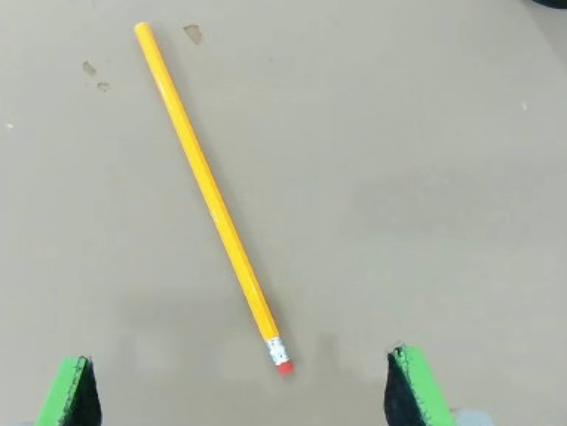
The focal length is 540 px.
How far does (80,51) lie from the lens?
260mm

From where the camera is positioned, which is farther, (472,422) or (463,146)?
(463,146)

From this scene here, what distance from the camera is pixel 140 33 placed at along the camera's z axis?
25.5cm

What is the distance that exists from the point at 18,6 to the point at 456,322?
0.29 m

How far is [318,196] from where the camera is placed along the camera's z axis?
0.25 meters

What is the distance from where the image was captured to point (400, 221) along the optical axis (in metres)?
0.24

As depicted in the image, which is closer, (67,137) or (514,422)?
(514,422)

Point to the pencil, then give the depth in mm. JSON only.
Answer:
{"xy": [207, 192], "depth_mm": 244}

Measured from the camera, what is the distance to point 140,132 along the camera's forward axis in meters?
0.25

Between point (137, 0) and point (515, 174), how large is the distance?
21.1 centimetres

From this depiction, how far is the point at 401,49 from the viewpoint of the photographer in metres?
0.25

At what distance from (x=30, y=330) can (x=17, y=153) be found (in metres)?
0.09

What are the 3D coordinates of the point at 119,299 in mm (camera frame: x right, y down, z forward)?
(-77, 41, 244)

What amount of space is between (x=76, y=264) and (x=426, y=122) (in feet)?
0.60

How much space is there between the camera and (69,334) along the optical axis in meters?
0.24

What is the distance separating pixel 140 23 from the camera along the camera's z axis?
26.0 centimetres

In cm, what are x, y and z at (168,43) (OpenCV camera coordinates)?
(-5.7, -8.6, 25.8)
